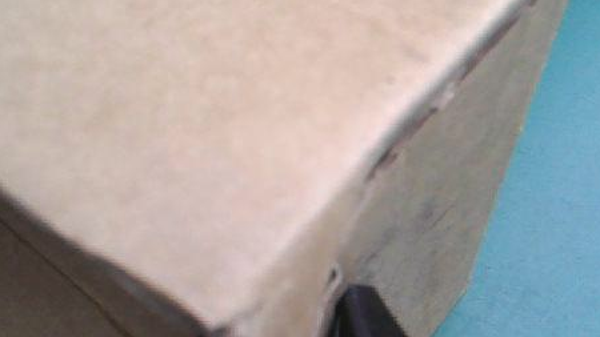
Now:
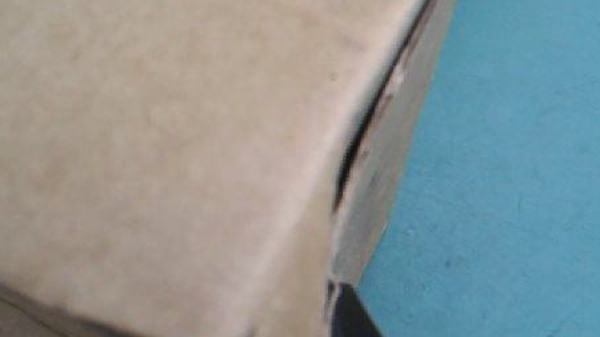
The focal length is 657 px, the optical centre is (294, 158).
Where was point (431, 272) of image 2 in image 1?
out of view
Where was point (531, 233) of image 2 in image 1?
out of view
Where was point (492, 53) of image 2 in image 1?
[581, 177]
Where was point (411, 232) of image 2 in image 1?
out of view
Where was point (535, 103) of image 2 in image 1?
out of view
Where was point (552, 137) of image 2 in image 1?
out of view
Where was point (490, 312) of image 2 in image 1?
out of view
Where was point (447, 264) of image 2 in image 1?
out of view
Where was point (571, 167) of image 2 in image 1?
out of view
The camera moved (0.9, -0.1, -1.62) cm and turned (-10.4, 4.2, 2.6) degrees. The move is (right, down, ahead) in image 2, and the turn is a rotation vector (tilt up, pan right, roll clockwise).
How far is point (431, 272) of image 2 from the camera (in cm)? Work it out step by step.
Same point in image 1: out of view, so can't triangulate
Depth by eye ≈ 27.1 cm
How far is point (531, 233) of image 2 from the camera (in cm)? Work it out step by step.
Same point in image 1: out of view, so can't triangulate
Depth by eye ≈ 27.4 cm
